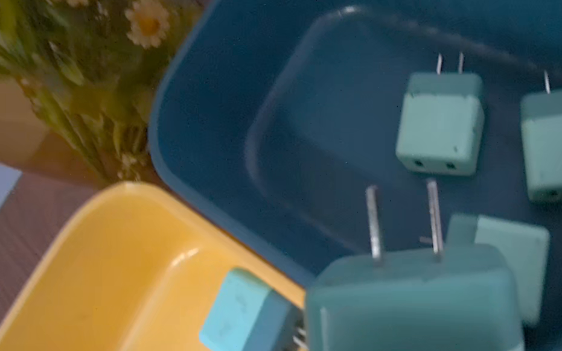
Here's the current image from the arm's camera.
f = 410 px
Prompt: Along the viewing direction, how far away is point column 22, row 206? Use a full sentence.
Response: Point column 22, row 206 is at a depth of 415 millimeters.

Prompt: Relative to the camera, is point column 537, row 287 nearer than point column 180, row 279?
Response: yes

Prompt: What distance separates point column 180, row 279 from point column 270, row 279? Use a full sentence.
Response: The segment joining point column 180, row 279 and point column 270, row 279 has a length of 118 millimeters.

